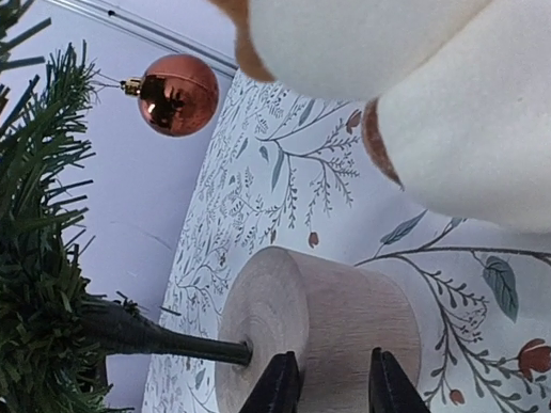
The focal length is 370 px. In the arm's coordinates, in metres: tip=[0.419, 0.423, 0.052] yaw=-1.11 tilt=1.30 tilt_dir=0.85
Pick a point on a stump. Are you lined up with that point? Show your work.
Stump: at (326, 312)
Where the gripper would land if lowered vertically: (332, 367)
Error right in the picture ≈ -0.002 m
Error up in the picture ≈ 0.018 m
Picture right, in the arm's axes = (cos(yaw), sin(yaw)) = (cos(-1.11), sin(-1.11)) = (0.445, -0.896)
Picture up, in the arm's axes = (-sin(yaw), cos(yaw)) = (0.896, 0.445)
Move = error right × picture right + error up × picture up = -0.002 × (0.445, -0.896) + 0.018 × (0.896, 0.445) = (0.015, 0.010) m
Goal = tip + move = (0.419, 0.423) + (0.015, 0.010) = (0.434, 0.433) m
Distance to move = √(0.015² + 0.010²) = 0.018 m
Lined up (within 0.02 m)? 0.018 < 0.02, so yes
